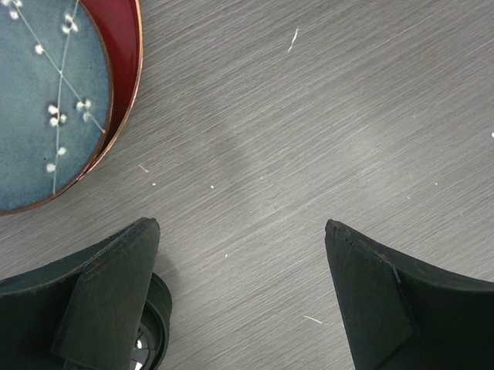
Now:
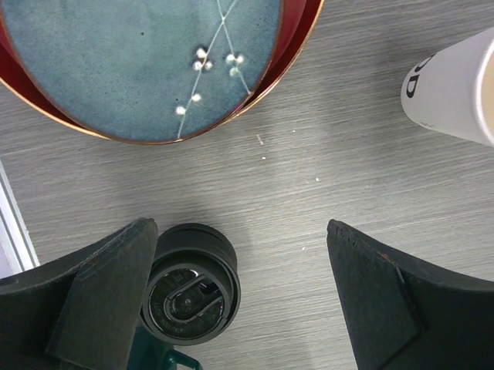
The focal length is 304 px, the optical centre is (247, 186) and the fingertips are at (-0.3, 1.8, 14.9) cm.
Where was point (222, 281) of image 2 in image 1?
[144, 321]
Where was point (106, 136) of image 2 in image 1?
out of view
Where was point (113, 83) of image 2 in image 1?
out of view
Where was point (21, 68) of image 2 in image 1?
out of view
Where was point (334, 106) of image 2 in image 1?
[200, 115]
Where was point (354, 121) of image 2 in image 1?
[225, 122]
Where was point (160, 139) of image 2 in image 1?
[38, 200]
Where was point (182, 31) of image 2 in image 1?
[28, 96]
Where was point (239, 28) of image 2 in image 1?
[77, 76]
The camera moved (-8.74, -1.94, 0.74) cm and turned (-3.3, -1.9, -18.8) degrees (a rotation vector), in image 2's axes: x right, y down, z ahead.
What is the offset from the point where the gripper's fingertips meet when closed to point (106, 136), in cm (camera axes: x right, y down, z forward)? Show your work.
Match in image 1: out of view, so can't triangulate
Depth by eye ≈ 24.5 cm
Right of the camera ≈ -11.5 cm
Down from the camera ≈ -4.1 cm
Offset = (right, down, depth) − fingertips = (-11.5, -4.1, 24.5) − (-0.3, 1.8, 14.9) = (-11.2, -5.9, 9.6) cm
Between the fingers? no
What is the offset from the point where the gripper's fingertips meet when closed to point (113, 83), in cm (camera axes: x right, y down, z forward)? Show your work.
Match in image 1: out of view, so can't triangulate
Depth by eye ≈ 24.8 cm
Right of the camera = (x − centre x) × depth / focal length = (113 − 247) × 24.8 / 304 = -10.9 cm
Down from the camera = (y − centre y) × depth / focal length = (83 − 186) × 24.8 / 304 = -8.4 cm
Offset = (right, down, depth) − fingertips = (-10.9, -8.4, 24.8) − (-0.3, 1.8, 14.9) = (-10.6, -10.2, 9.9) cm
Between the fingers? no
